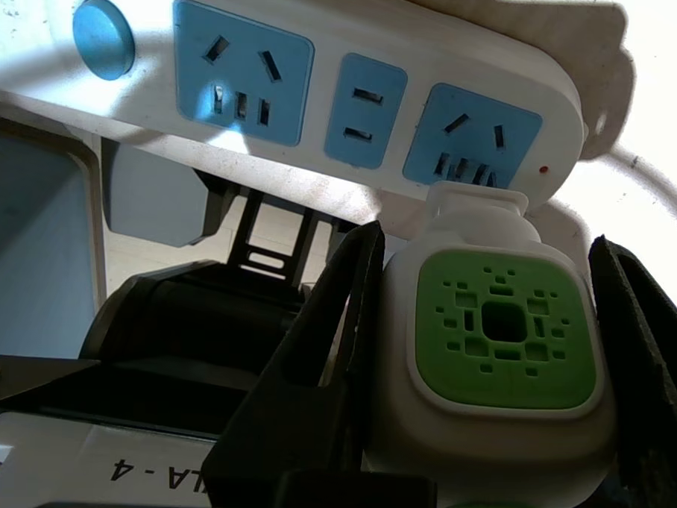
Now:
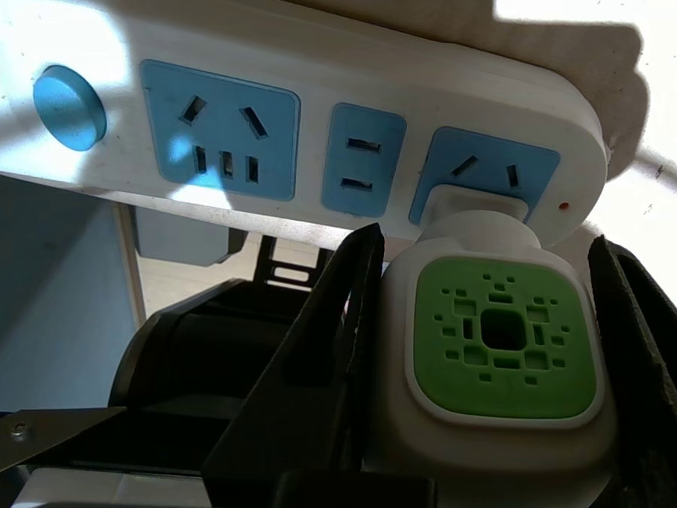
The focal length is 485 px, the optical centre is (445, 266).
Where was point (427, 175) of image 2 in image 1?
[422, 130]
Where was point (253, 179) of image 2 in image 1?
[263, 122]
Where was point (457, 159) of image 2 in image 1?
[450, 116]
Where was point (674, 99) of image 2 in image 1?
[650, 90]
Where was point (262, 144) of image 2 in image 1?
[275, 88]
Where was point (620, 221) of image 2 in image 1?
[598, 205]
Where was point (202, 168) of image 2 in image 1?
[217, 108]
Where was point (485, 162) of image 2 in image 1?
[475, 120]
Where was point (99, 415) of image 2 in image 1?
[71, 366]
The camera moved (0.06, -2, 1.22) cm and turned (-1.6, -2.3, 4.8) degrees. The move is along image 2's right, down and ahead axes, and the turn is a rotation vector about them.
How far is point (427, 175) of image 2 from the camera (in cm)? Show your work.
In image 1: (422, 130)
Lens distortion: small
Without the rotation = (422, 130) rotated by (1.6, 2.3, -4.8) degrees = (429, 117)
Parallax in y = 117 - 175 = -58 px
Pixels from centre = 117 - 266 = -149 px
Depth = (focal length * move down - pixels from centre * move ahead) / parallax = (485 * (-2) - (-149) * 1.22) / (-58) = (-970 - (-181.78)) / (-58) = -788.22 / (-58) = 13.6 cm
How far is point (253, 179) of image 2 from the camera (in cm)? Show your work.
In image 1: (263, 122)
Lens distortion: small
Without the rotation = (263, 122) rotated by (1.6, 2.3, -4.8) degrees = (272, 124)
Parallax in y = 124 - 179 = -55 px
Pixels from centre = 124 - 266 = -142 px
Depth = (focal length * move down - pixels from centre * move ahead) / parallax = (485 * (-2) - (-142) * 1.22) / (-55) = (-970 - (-173.24)) / (-55) = -796.76 / (-55) = 14.5 cm
